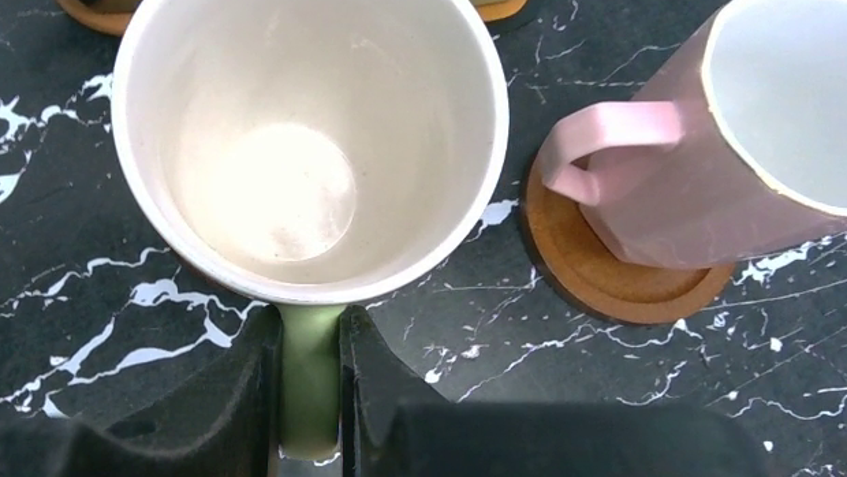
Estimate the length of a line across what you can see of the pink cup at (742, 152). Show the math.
True size ≈ 8.0 cm
Edge pixels: (706, 22), (770, 250)
Size in pixels = √((770 − 706)² + (250 − 22)²) = 237 px
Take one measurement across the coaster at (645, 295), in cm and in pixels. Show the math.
True size ≈ 9.2 cm
Edge pixels: (524, 220), (701, 307)
Size in pixels = √((701 − 524)² + (307 − 220)²) = 197 px
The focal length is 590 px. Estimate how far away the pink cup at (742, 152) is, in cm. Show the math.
Distance = focal length × true size ÷ size in pixels = 590 × 8.0 ÷ 237 = 19.9 cm
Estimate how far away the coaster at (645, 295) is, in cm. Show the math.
Distance = focal length × true size ÷ size in pixels = 590 × 9.2 ÷ 197 = 27.6 cm
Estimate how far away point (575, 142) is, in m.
0.194
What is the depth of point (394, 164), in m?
0.156
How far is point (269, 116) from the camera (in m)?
0.161
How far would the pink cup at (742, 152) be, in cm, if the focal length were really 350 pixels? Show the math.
Distance = focal length × true size ÷ size in pixels = 350 × 8.0 ÷ 237 = 11.8 cm
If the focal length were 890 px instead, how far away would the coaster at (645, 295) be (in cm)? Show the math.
Distance = focal length × true size ÷ size in pixels = 890 × 9.2 ÷ 197 = 41.6 cm
